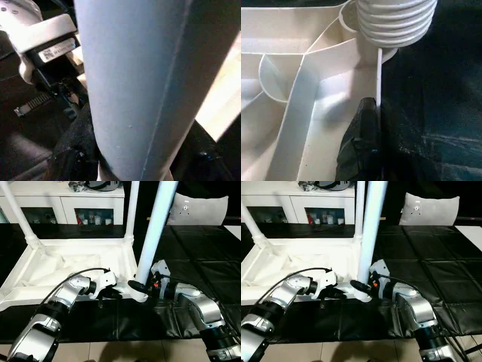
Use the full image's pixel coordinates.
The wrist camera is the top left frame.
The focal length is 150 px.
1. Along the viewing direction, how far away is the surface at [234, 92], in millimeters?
Approx. 206 mm.
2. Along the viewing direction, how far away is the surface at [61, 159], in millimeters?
Approx. 62 mm.
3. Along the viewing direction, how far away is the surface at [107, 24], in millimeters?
Approx. 40 mm.
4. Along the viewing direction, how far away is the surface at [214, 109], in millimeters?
Approx. 201 mm.
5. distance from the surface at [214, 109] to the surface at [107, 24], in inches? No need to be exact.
Approx. 8 in.
